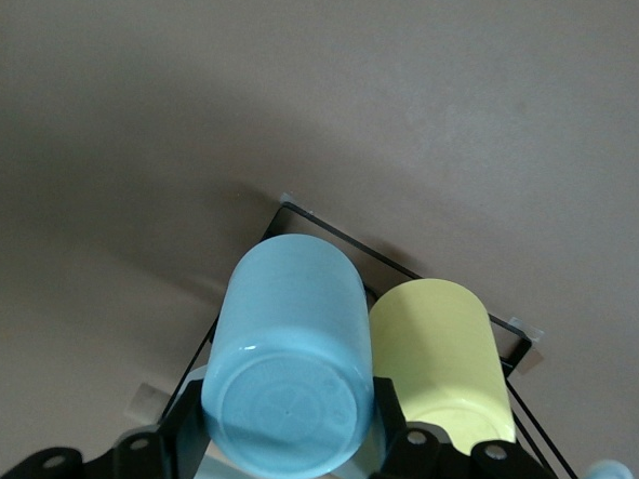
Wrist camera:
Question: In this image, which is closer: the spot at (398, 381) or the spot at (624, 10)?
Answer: the spot at (398, 381)

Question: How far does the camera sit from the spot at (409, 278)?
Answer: 0.334 m

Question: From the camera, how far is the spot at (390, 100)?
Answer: 0.296 m

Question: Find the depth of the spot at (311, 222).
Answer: 0.321 m

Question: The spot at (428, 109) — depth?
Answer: 0.298 m

